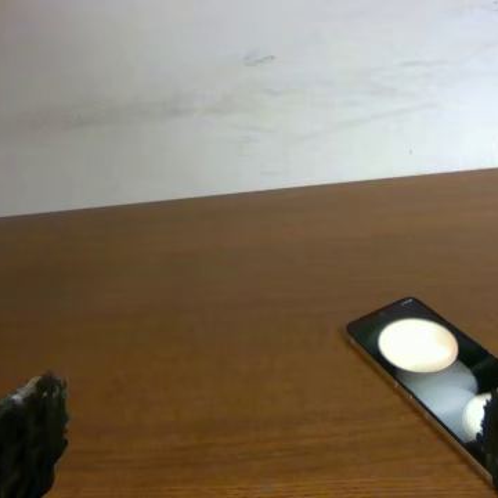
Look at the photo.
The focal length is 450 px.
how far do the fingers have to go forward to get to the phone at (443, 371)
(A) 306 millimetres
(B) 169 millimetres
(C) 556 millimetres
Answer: B
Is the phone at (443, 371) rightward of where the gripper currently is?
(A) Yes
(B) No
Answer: A
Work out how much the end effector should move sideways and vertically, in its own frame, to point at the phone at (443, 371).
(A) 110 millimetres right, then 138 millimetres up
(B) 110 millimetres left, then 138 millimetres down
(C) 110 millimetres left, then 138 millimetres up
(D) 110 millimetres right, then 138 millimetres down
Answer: D
